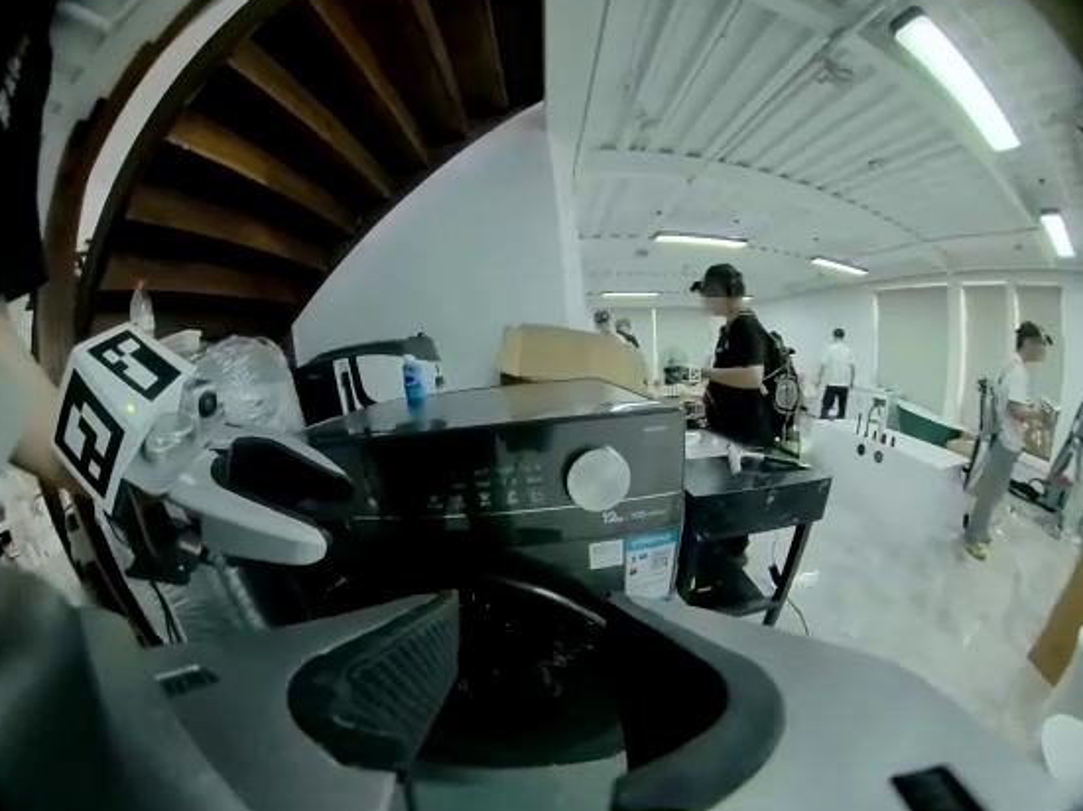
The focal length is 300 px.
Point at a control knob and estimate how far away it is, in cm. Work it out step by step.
Position in the image: (597, 477)
Endpoints: (574, 503), (620, 457)
Apparent span = √((620 − 574)² + (503 − 457)²) = 65 px
Actual span ≈ 6.4 cm
Depth = focal length × actual span / apparent span = 300 × 6.4 / 65 = 29.5 cm
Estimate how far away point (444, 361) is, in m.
1.610
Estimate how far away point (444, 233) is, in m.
1.405
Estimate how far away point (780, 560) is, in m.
1.414
